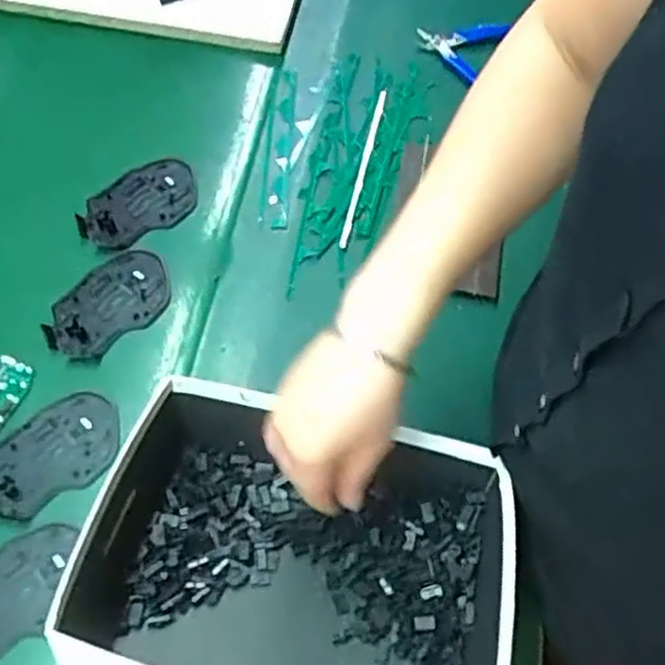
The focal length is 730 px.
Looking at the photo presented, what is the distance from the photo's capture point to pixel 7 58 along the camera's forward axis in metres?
0.847

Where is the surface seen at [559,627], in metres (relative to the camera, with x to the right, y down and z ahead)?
(0.150, 0.194, 0.479)

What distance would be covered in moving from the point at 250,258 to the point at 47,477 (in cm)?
24.2

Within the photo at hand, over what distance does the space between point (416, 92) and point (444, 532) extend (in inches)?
17.41

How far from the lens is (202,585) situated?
483mm

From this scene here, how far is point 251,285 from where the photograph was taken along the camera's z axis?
2.052 ft

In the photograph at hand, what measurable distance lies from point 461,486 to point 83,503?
0.920 ft

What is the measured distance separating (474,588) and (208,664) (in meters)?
0.179

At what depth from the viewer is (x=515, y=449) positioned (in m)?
0.431

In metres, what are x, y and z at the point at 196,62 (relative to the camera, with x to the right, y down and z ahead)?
(-0.154, -0.306, 0.832)

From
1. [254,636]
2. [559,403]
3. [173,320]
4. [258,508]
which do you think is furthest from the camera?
[173,320]

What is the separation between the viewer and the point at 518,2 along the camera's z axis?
4.076 feet

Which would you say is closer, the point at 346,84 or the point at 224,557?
the point at 224,557

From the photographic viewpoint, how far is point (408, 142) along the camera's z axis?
0.702 meters

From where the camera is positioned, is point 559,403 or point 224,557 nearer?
point 559,403

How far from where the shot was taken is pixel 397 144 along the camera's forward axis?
2.312ft

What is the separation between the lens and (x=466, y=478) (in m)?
0.516

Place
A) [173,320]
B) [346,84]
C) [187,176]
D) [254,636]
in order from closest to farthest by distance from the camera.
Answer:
[254,636], [173,320], [187,176], [346,84]

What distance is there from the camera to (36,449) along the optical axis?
56.0 centimetres

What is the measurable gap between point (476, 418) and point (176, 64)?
528mm

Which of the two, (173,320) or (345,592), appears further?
(173,320)

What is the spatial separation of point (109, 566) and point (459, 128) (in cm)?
34.7

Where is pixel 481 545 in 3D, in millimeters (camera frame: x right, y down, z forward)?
(102, 146, 498)
